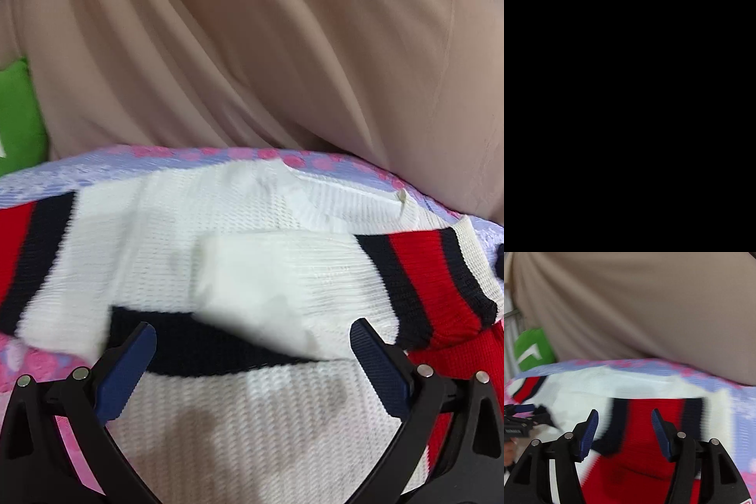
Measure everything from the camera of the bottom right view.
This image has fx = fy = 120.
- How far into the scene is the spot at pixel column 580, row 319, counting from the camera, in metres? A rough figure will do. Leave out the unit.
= 0.38
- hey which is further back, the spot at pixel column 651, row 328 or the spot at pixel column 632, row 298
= spot at pixel column 651, row 328
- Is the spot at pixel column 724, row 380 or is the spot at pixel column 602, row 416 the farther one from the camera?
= spot at pixel column 724, row 380
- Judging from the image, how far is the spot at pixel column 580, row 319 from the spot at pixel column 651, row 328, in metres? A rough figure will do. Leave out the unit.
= 0.27
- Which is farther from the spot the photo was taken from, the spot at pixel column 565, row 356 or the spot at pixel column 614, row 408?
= spot at pixel column 565, row 356
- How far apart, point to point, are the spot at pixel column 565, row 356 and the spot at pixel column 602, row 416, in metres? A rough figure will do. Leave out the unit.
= 0.47
